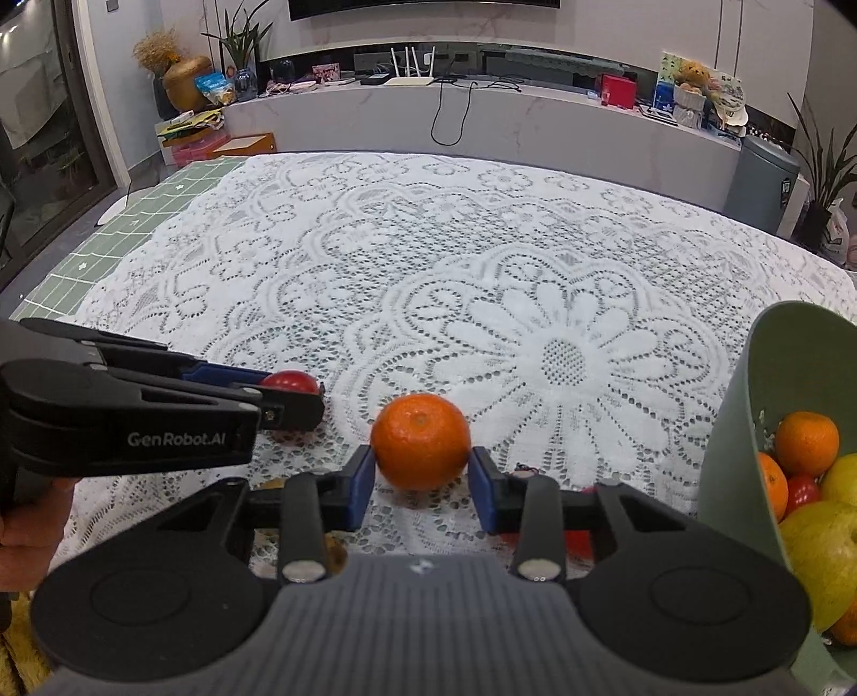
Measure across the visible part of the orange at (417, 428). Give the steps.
Actual span ≈ 3.8 cm
Edge pixels: (406, 395), (437, 487)
Apparent span = sqrt((437 - 406)^2 + (487 - 395)^2) = 97 px
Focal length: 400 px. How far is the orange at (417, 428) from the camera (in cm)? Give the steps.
Distance = focal length * actual span / apparent span = 400 * 3.8 / 97 = 15.7 cm
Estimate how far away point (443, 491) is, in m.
0.18
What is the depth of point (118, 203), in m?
1.08
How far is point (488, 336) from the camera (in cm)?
24.6
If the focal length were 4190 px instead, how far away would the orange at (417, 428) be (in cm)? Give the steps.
Distance = focal length * actual span / apparent span = 4190 * 3.8 / 97 = 164.1 cm
